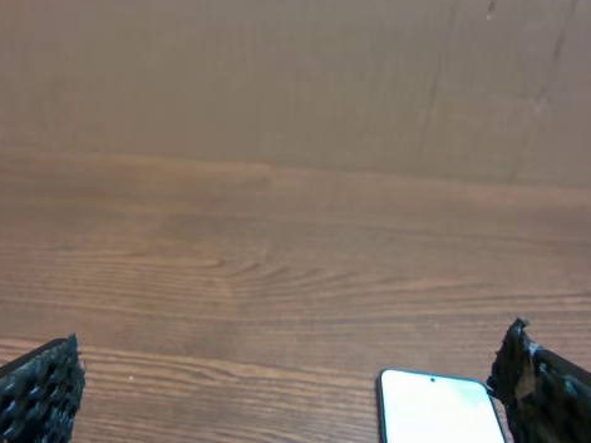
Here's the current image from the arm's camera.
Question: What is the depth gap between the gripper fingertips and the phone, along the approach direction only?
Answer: 4.6 inches

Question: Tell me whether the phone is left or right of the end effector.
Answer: right

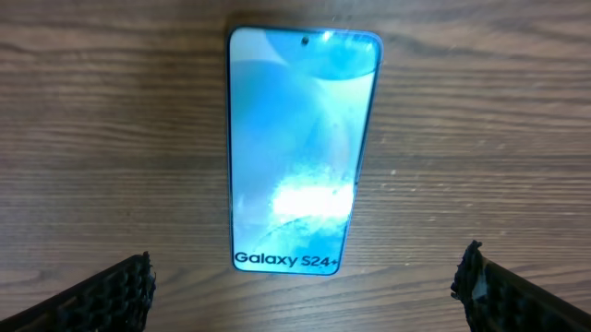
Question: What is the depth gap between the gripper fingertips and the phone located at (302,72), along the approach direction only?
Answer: 3.2 inches

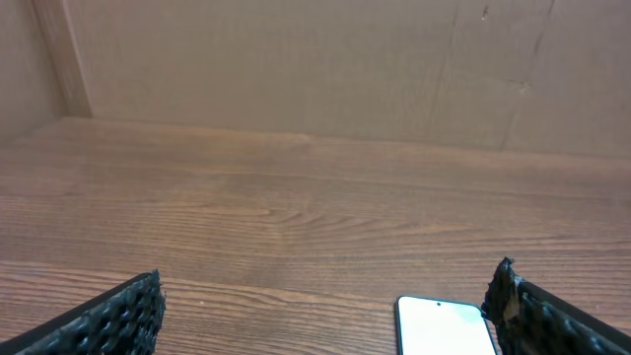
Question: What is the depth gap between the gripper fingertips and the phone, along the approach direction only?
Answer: 4.6 inches

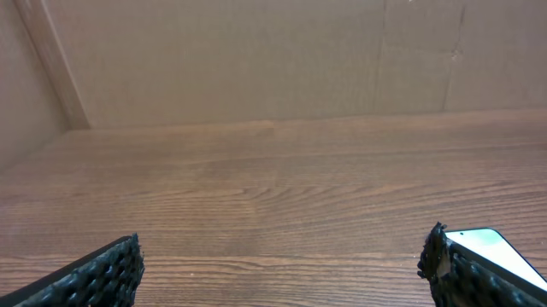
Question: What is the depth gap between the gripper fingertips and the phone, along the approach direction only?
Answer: 5.8 inches

